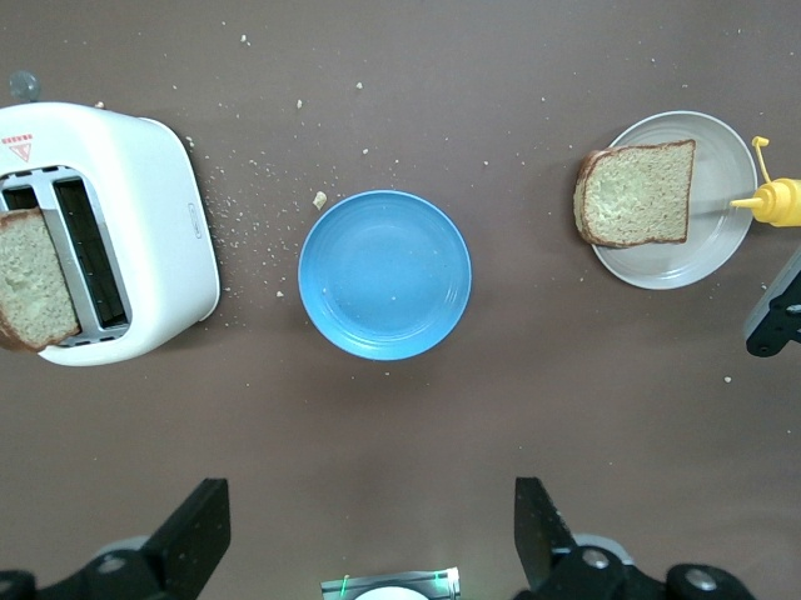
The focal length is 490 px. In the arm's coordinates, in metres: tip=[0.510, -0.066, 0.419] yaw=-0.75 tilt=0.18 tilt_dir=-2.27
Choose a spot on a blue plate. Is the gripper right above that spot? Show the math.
Blue plate: pixel (384, 275)
Where the gripper would land: (391, 262)
Error right in the picture ≈ -0.009 m
Error up in the picture ≈ -0.015 m
Picture right, in the arm's axes = (cos(yaw), sin(yaw)) = (cos(-0.75), sin(-0.75)) = (0.732, -0.682)
Picture up, in the arm's axes = (-sin(yaw), cos(yaw)) = (0.682, 0.732)
Move = error right × picture right + error up × picture up = -0.009 × (0.732, -0.682) + (-0.015) × (0.682, 0.732) = (-0.017, -0.005) m
Target = tip + move = (0.510, -0.066) + (-0.017, -0.005) = (0.493, -0.071) m
Length of the move = √((-0.017)² + (-0.005)²) = 0.018 m
Lined up (within 0.02 m)? 0.018 < 0.02, so yes
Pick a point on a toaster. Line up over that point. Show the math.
Toaster: pixel (109, 178)
Where the gripper would land: (391, 262)
Error right in the picture ≈ -0.226 m
Error up in the picture ≈ 0.103 m
Picture right, in the arm's axes = (cos(yaw), sin(yaw)) = (cos(-0.75), sin(-0.75)) = (0.732, -0.682)
Picture up, in the arm's axes = (-sin(yaw), cos(yaw)) = (0.682, 0.732)
Move = error right × picture right + error up × picture up = -0.226 × (0.732, -0.682) + 0.103 × (0.682, 0.732) = (-0.095, 0.230) m
Target = tip + move = (0.510, -0.066) + (-0.095, 0.230) = (0.415, 0.164) m
Length of the move = √((-0.095)² + 0.230²) = 0.249 m
Lined up to begin with (within 0.02 m)? 0.249 ≥ 0.02, so no
